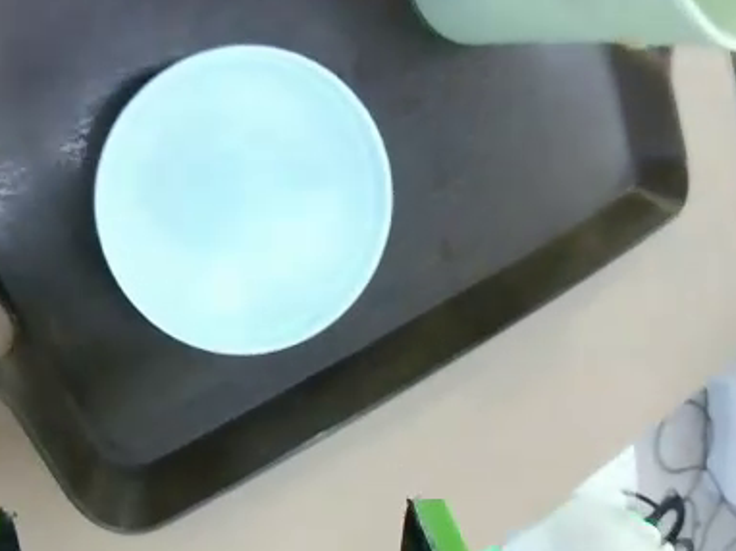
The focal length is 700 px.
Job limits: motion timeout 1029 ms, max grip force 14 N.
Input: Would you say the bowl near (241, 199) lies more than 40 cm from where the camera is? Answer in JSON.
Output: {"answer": false}
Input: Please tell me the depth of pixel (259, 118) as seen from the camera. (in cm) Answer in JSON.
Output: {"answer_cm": 24.5}
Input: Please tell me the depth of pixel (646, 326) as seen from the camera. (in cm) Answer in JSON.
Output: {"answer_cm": 45.5}
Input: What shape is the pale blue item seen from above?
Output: It looks round.
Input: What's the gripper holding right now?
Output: Nothing that I can see
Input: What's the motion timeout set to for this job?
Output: 1029 ms
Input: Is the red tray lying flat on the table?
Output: The tray is dark grey, not red.
